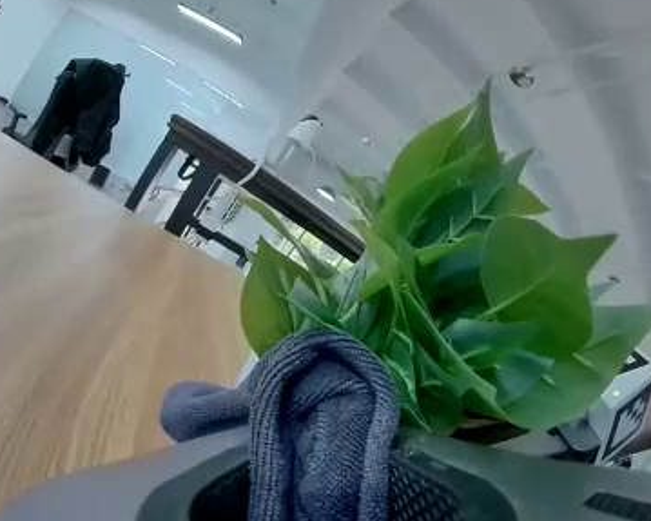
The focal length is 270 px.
Would you say the grey-blue knitted cloth at pixel x=320, y=445 sits under 0.41 feet away from the camera? Yes.
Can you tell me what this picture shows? It is a tilted view of a bright office-like room, with a leafy plant and a folded cloth close to the camera beside a wooden surface, and a dark jacket draped over something in the background.
The spot at x=439, y=73 from the grey-blue knitted cloth at pixel x=320, y=445, distance? Answer in feet. 13.2 feet.
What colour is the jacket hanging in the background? The jacket is black.
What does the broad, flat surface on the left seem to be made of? It seems to be made of light-coloured wood, or something with a wood-grain finish.
How far away from the viewer does the spot at x=439, y=73 sit? Answer in feet. 9.8 feet.
